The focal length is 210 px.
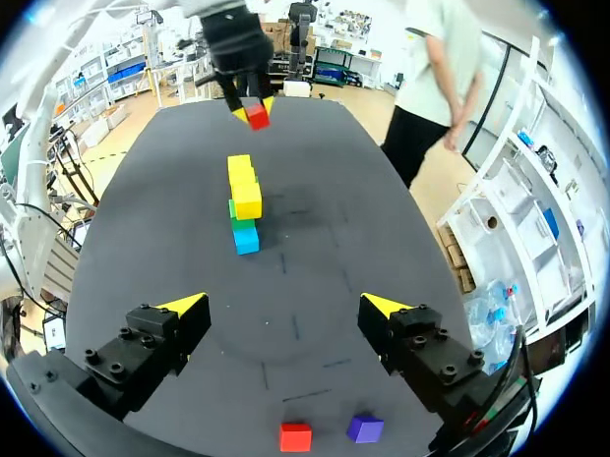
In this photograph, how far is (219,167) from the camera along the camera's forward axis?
37.5 centimetres

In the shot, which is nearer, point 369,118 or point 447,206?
point 447,206

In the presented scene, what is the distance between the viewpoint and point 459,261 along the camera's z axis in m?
1.185

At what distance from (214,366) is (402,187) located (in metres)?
0.472

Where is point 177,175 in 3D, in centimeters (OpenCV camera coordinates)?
(-25.1, -10.5, 34.8)

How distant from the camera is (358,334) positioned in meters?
0.237

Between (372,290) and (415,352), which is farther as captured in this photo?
(372,290)

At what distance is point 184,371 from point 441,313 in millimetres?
375

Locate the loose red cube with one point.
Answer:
(296, 435)

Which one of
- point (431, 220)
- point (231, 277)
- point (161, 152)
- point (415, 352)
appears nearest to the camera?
point (415, 352)

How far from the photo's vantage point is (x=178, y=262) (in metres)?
0.252

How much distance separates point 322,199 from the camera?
360 mm

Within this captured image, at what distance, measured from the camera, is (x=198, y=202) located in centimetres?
31.7

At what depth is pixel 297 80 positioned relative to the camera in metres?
2.016

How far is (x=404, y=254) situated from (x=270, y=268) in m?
0.220

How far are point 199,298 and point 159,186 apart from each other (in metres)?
0.348

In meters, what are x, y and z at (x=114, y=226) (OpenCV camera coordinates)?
(-0.341, -0.001, 0.258)

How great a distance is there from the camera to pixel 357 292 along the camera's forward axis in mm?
272
